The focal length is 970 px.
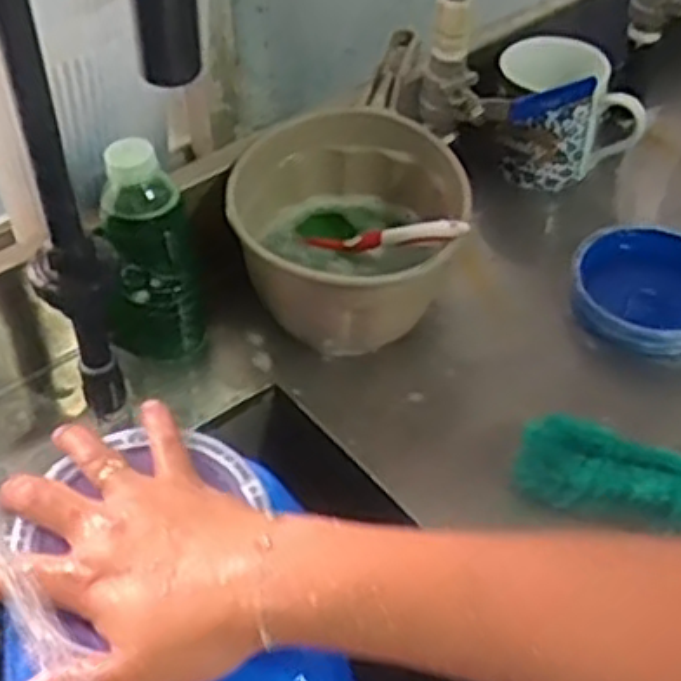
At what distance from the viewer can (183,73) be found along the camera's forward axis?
11.93 inches

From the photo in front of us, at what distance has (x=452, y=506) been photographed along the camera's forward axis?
65.0 cm

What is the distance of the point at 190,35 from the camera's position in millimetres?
300

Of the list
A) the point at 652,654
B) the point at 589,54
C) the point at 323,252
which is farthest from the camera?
the point at 589,54

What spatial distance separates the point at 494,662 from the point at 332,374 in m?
0.388

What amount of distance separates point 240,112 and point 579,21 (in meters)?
0.323

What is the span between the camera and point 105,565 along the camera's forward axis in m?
0.399

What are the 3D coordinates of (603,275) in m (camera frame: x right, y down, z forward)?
(0.220, -0.054, 0.822)

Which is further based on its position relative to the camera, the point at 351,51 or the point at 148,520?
the point at 351,51

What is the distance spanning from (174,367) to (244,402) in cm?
6.8

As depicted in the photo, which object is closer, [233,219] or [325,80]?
[233,219]

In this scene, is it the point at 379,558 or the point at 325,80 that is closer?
the point at 379,558

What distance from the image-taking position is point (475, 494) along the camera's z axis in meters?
0.657

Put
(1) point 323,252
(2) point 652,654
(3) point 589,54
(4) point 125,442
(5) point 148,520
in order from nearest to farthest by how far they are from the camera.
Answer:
(2) point 652,654
(5) point 148,520
(4) point 125,442
(1) point 323,252
(3) point 589,54

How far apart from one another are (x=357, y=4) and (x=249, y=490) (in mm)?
543

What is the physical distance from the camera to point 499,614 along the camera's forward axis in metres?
0.357

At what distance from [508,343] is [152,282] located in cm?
27.2

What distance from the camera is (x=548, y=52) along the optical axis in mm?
828

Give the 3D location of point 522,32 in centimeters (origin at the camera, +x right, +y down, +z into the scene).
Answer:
(16.1, -27.3, 88.1)

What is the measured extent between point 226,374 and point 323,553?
0.385 metres

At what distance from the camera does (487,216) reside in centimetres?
92.2

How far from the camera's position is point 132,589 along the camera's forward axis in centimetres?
38.9

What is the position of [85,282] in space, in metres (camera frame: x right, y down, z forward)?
(-0.153, -0.035, 0.587)
